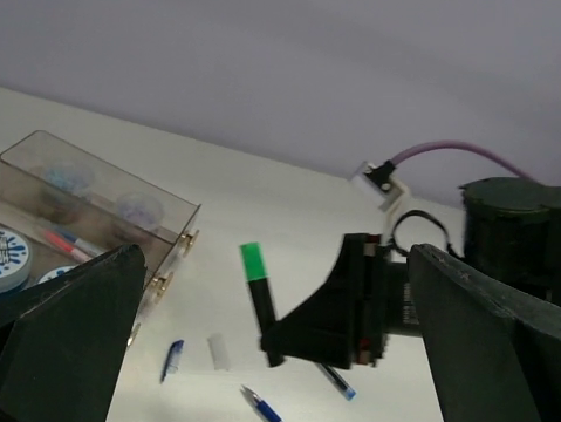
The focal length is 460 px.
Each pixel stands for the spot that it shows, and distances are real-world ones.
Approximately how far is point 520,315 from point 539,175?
3.472ft

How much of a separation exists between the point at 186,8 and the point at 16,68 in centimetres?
27.4

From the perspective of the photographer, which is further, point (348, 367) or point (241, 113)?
point (241, 113)

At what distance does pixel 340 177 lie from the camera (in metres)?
0.919

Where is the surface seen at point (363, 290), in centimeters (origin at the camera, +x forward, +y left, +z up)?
(33.3, -6.1, -5.7)

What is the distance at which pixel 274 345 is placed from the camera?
1.218ft

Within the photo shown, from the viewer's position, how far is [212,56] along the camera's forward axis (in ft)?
2.363

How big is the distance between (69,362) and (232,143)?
748mm

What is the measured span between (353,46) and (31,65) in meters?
0.500

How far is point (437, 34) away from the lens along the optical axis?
742 millimetres

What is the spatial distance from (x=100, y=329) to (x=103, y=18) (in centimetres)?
65.6

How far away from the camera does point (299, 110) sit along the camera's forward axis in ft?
2.643

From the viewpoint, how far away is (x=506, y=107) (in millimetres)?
859

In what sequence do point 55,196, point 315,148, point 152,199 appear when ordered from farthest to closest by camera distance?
point 315,148 > point 152,199 > point 55,196

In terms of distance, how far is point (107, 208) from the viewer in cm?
55.4

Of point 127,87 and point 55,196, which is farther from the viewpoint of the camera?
point 127,87

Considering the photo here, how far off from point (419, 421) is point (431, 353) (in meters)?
0.502

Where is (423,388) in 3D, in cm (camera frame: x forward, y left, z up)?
(59.9, -18.8, -23.3)

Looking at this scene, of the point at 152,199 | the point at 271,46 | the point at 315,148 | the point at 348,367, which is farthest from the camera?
the point at 315,148

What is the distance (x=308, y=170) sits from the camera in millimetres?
882

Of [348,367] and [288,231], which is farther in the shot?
[288,231]

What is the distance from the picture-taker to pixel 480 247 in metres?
0.297

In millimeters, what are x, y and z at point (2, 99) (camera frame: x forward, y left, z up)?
(684, 413, 167)
